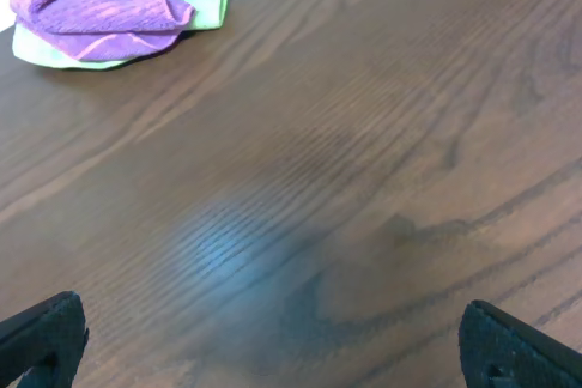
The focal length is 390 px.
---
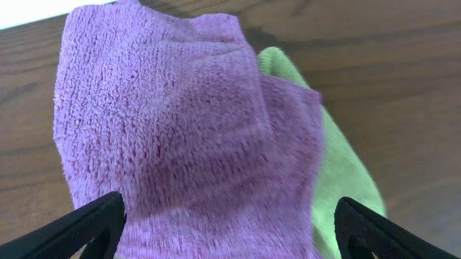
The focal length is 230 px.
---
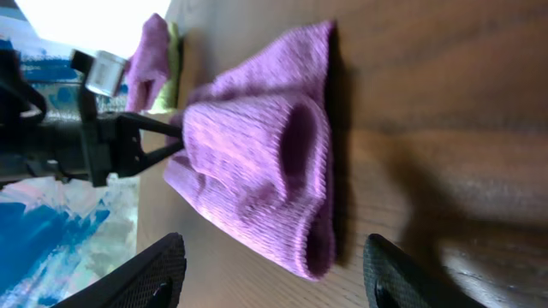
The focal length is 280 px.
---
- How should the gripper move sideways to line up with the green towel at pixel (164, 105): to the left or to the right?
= left
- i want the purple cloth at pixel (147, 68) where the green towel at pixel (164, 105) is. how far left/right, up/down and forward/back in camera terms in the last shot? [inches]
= right by 0.6 / down by 2.0 / forward by 1.1
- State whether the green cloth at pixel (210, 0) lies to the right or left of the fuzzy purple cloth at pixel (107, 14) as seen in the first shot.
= right
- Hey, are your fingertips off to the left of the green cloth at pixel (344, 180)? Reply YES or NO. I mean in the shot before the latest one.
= YES.
